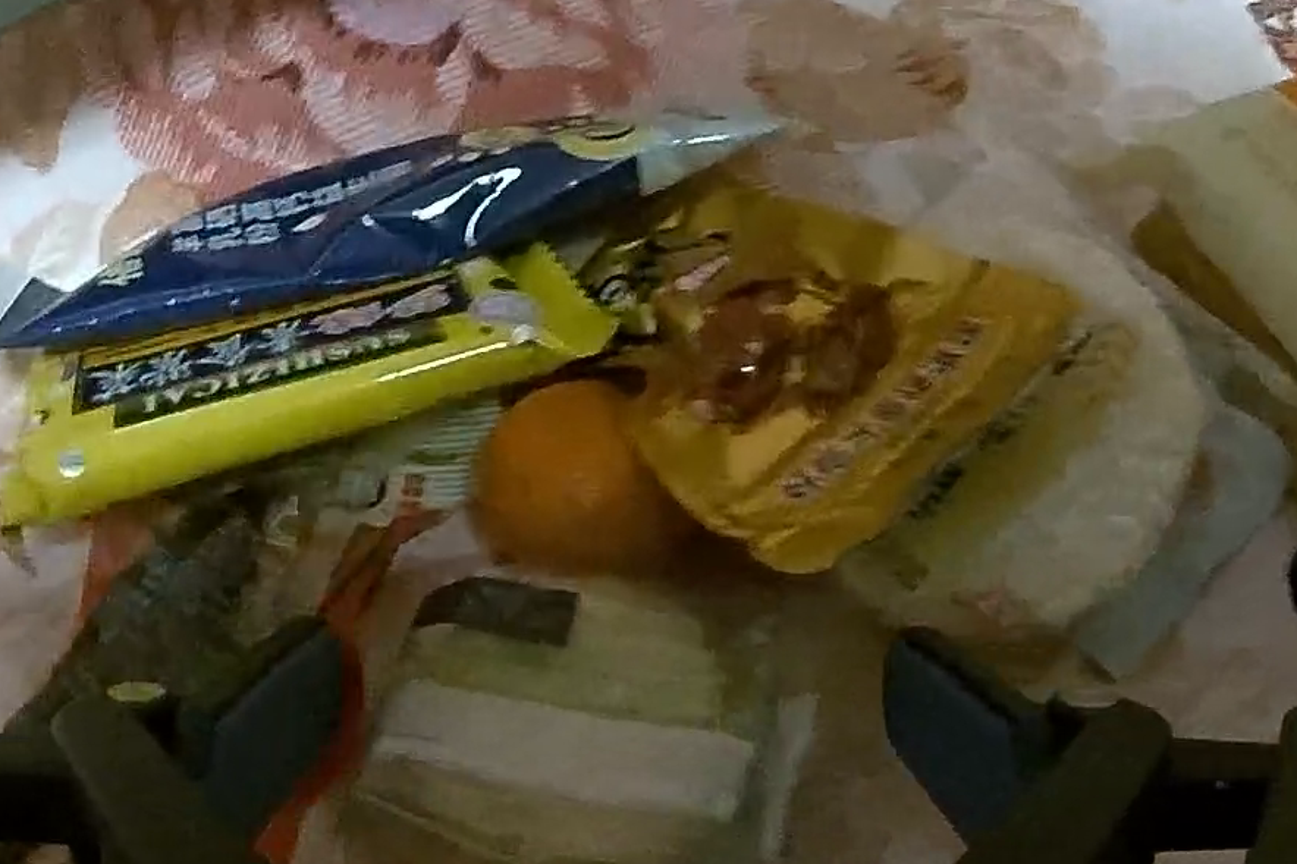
1. Is the yellow bar sitting left or right of the pale wrapped sandwich cake in the photo? Return JSON.
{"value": "left"}
2. left or right: which way does the crumpled yellow wrapper go to reach the pale wrapped sandwich cake? Return JSON.
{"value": "left"}
3. Versus the small orange fruit @ (565, 481), is the crumpled yellow wrapper further right or further left in the image? Return JSON.
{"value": "right"}
4. Does the small orange fruit @ (565, 481) come in narrower than 15 millimetres? Return JSON.
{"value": false}
5. right or left: where does the dark blue packet have to go to get to the small orange fruit @ (565, 481)? Return JSON.
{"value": "right"}
